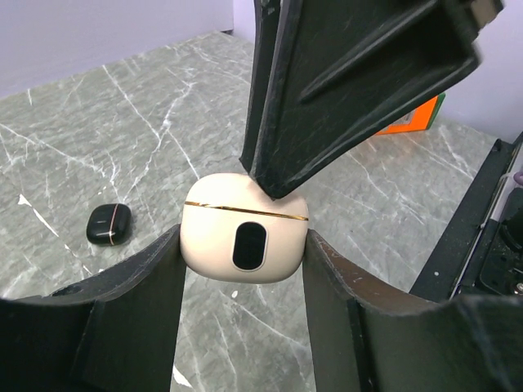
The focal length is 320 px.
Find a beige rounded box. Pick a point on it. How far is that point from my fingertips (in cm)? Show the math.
Where the fingertips would meet: at (247, 236), depth ~ 14.9 cm
Beige rounded box: at (246, 238), depth ~ 12.5 cm
Ahead = object depth - fingertip depth = 12.5 - 14.9 = -2.4 cm
Right of the fingertips ~ 0.0 cm
Down from the fingertips ~ -0.2 cm
Total distance = sqrt(ahead**2 + right**2 + down**2) = sqrt((-2.4)**2 + 0.0**2 + (-0.2)**2) = 2.4 cm
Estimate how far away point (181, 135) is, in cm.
50.5
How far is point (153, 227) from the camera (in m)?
0.375
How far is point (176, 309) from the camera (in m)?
0.122
